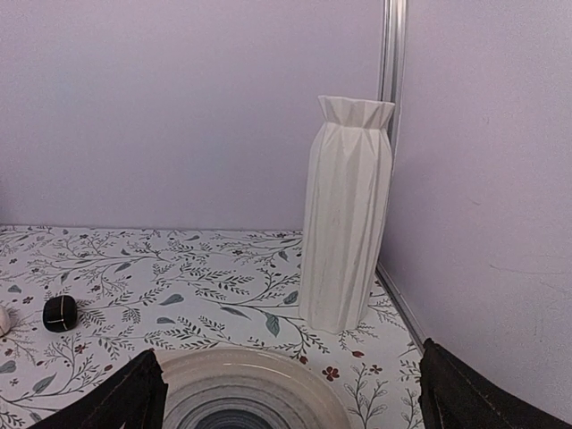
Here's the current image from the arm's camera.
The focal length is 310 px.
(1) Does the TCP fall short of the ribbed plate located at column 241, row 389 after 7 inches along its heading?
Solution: Nope.
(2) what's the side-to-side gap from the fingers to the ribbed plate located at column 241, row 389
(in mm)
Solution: 40 millimetres left, more or less.
